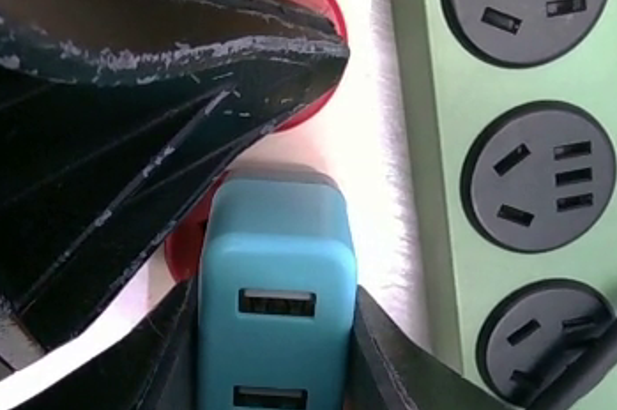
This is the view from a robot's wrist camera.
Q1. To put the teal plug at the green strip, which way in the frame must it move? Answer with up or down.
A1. up

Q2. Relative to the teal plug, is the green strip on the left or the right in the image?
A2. right

